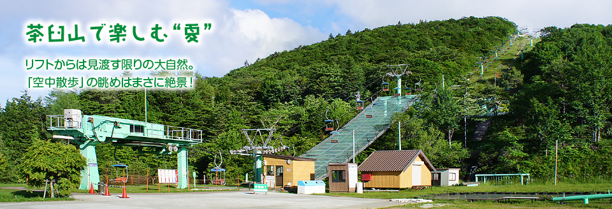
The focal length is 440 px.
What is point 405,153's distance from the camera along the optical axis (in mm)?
32531

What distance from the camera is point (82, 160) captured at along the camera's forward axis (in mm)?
20781

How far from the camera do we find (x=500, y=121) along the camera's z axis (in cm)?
4862

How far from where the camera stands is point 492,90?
52875mm

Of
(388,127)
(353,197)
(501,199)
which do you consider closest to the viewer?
(501,199)

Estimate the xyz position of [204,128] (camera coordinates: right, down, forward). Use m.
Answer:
(-13.41, 3.17, 58.50)

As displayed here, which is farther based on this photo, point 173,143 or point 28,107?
point 28,107

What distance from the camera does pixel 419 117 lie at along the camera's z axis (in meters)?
44.6

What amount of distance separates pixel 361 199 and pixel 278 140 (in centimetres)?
2855

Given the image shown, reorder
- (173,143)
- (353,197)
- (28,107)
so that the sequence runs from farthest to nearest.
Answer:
(28,107) > (173,143) > (353,197)

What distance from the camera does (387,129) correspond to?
4456 centimetres

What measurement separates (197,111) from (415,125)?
3334cm

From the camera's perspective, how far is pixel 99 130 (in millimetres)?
29109

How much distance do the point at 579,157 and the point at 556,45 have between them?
4579 centimetres

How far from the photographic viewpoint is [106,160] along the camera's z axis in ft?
167

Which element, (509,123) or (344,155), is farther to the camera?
(509,123)

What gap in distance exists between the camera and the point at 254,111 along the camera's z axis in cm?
6256

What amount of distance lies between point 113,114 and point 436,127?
142 feet

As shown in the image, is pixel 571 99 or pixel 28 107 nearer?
pixel 571 99

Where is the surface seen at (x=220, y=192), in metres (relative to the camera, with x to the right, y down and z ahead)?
(-5.63, 5.76, 28.97)

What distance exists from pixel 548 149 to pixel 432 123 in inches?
399

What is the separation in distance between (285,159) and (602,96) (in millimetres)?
27681

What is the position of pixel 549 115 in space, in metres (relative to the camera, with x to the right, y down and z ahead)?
(20.29, 0.93, 36.78)
